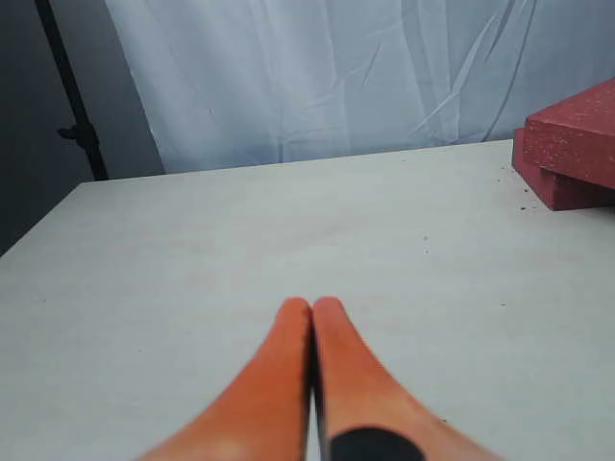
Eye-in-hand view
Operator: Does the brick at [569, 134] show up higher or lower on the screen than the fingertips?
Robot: In the image, the brick at [569, 134] appears higher than the fingertips.
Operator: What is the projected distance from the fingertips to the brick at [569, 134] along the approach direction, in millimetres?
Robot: 349 mm along the approach axis.
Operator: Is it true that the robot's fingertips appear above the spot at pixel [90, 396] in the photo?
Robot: Yes.
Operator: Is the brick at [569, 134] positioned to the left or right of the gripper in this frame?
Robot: The brick at [569, 134]? right.
